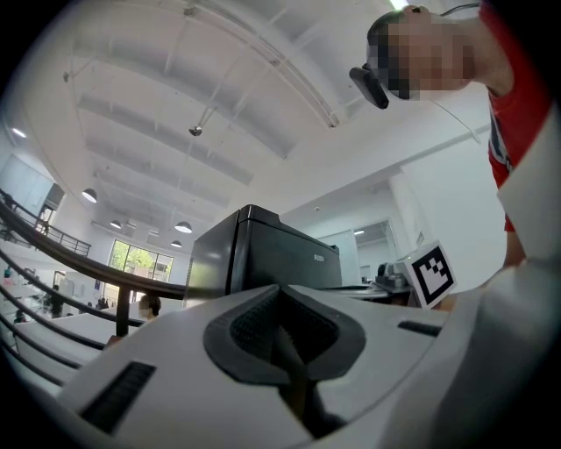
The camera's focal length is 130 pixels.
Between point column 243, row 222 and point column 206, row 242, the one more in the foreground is point column 243, row 222.
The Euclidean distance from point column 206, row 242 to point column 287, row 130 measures 9.4 feet.
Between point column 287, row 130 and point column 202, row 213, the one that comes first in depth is point column 287, row 130.
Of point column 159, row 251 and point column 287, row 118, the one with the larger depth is point column 159, row 251.
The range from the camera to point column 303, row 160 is 7.7 feet.
